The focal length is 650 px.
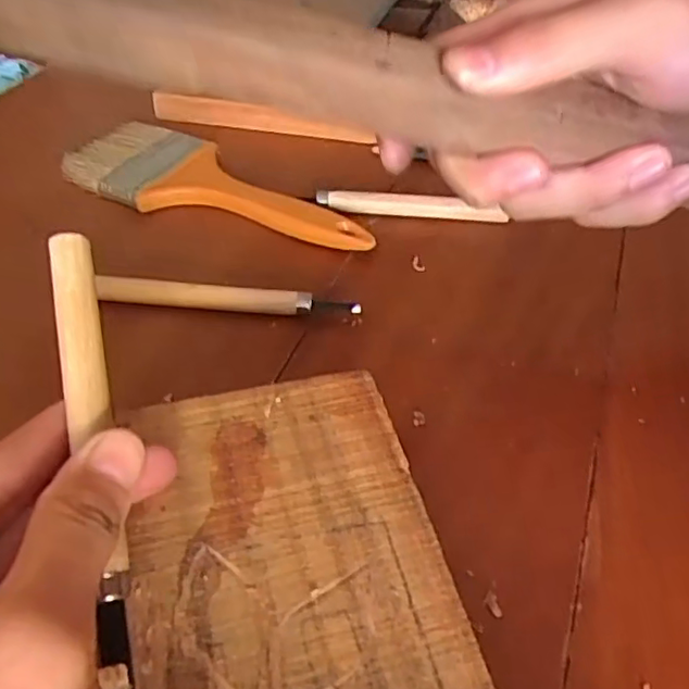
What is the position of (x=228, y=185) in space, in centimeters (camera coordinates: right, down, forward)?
(-6.5, -8.9, 36.4)

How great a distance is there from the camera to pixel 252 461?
206 mm

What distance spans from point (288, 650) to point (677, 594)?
141mm

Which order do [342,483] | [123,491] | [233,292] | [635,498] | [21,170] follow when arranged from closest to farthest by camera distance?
[123,491], [342,483], [635,498], [233,292], [21,170]

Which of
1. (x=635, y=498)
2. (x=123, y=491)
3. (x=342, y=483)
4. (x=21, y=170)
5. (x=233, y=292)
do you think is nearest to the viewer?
(x=123, y=491)

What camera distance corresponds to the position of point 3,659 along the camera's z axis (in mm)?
115

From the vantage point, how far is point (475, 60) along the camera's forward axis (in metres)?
0.205

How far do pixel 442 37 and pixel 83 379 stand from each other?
0.540ft

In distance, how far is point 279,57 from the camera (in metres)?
0.201

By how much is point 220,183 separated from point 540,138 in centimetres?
19.9

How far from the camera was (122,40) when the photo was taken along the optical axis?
19.8 cm

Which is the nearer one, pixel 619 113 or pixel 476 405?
pixel 619 113

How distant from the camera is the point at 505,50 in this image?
20.4cm

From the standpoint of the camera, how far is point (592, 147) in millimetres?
221

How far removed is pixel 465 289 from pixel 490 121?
0.389 feet

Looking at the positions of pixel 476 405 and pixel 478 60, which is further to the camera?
pixel 476 405

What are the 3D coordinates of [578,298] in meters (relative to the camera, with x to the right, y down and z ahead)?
(0.115, -0.023, 0.320)

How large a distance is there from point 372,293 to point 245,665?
0.629 feet

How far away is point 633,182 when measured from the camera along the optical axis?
8.70 inches

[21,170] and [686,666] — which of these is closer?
[686,666]

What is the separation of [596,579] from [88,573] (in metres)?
0.168

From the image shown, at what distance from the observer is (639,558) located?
23.2 cm

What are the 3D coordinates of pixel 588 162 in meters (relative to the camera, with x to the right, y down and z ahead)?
(0.085, -0.063, 0.226)
